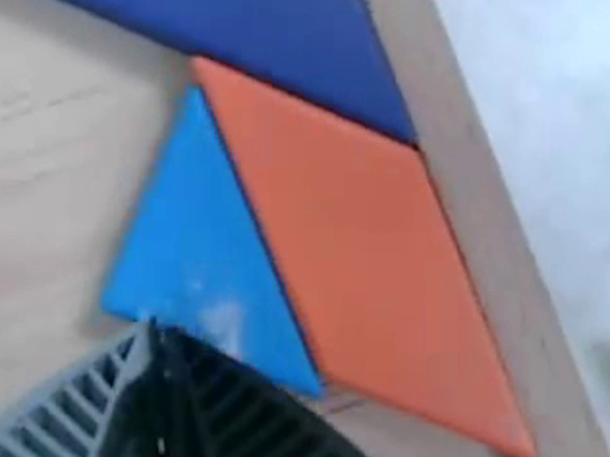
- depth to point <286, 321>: 12.4 centimetres
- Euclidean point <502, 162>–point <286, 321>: 4.3 centimetres
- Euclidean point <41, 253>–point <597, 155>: 8.7 centimetres
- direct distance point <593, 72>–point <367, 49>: 3.9 centimetres
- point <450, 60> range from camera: 12.7 centimetres
